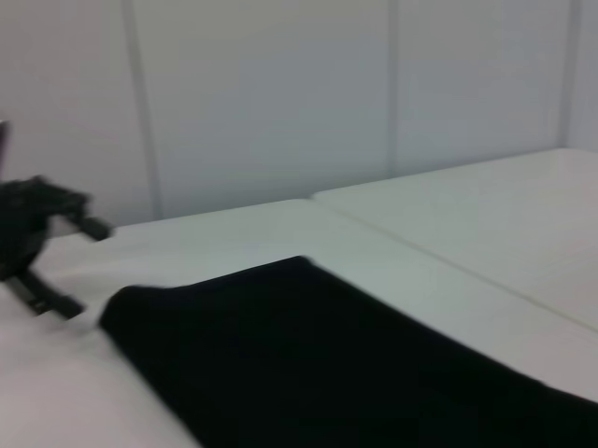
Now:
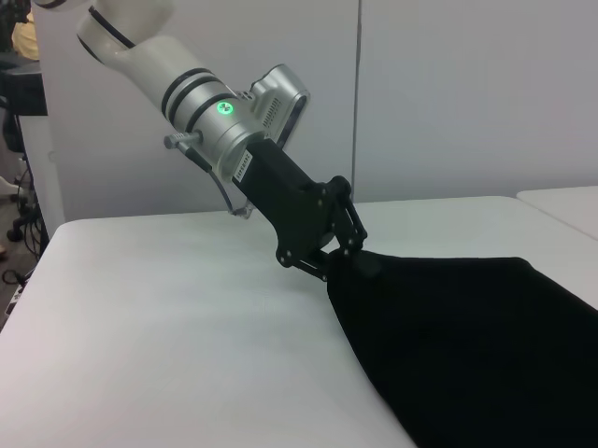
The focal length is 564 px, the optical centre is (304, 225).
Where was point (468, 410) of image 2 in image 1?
[251, 406]
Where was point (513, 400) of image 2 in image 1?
[293, 388]
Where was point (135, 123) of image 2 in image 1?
out of view
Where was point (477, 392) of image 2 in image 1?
[262, 387]
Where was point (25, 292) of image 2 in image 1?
out of view
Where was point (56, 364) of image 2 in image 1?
out of view
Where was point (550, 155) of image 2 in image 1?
[340, 157]
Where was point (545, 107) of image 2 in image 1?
[329, 114]
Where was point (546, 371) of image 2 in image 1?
[324, 355]
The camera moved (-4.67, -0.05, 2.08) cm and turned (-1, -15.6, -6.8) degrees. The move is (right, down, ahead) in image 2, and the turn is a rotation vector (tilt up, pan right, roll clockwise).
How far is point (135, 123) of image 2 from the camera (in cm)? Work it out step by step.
Same point in image 1: out of view, so can't triangulate
Estimated depth ≈ 72.7 cm
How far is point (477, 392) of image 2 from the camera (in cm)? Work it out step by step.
Same point in image 1: (262, 387)
Lens distortion: small
Without the rotation = (262, 387) rotated by (1, 15.6, 6.8) degrees = (398, 381)
Shift in x = 398 − 477 = -79 px
Pixels from centre = 398 − 304 = 94 px
Depth = (focal length × move right − pixels from centre × move ahead) / shift = (564 × (-4.67) − 94 × 2.08) / (-79) = (-2633.88 − 195.52) / (-79) = -2829.4 / (-79) = 35.8 cm
